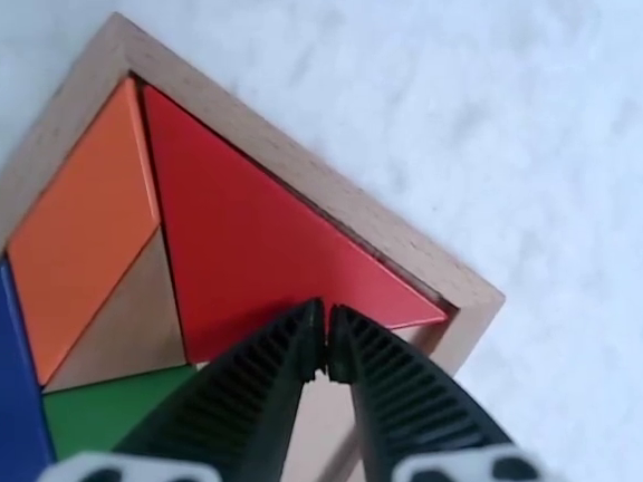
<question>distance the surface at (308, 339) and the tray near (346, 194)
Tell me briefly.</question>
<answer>Around 4.0 centimetres, point to point.</answer>
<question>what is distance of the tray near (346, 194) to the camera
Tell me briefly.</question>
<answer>13.4 centimetres from the camera.</answer>
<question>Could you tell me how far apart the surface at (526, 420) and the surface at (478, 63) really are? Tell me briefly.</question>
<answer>It comes to 10.8 centimetres.</answer>
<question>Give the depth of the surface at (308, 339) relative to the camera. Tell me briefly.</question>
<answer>About 11.7 centimetres from the camera.</answer>
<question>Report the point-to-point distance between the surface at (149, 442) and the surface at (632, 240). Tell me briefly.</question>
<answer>I get 14.6 centimetres.</answer>
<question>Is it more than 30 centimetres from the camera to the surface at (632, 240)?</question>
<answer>no</answer>
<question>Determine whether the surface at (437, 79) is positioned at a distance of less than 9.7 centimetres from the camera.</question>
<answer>no</answer>
